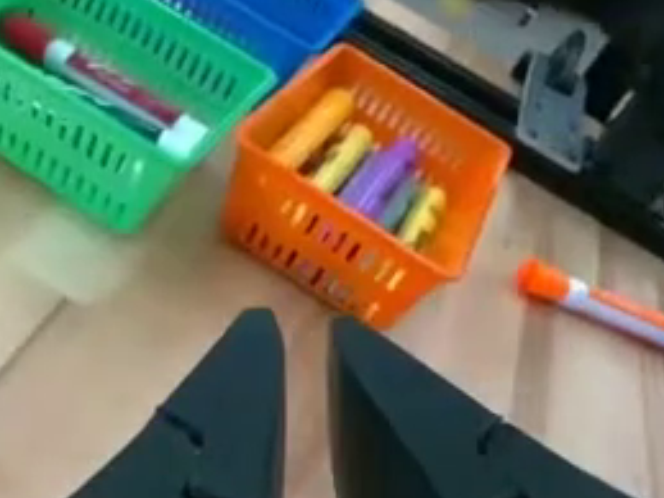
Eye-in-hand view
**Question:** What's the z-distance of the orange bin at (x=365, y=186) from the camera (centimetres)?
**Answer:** Depth: 42.4 centimetres.

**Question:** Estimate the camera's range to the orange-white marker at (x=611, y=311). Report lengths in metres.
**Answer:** The camera is 0.480 metres from the orange-white marker at (x=611, y=311).

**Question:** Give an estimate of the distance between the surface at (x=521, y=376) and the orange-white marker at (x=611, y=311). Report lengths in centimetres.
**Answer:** Close to 9.1 centimetres.

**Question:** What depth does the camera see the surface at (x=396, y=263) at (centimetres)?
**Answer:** It's 35.2 centimetres away.

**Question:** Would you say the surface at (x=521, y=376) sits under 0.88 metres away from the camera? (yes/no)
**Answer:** yes

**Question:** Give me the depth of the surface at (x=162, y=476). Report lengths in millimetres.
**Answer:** About 64 millimetres from the camera.

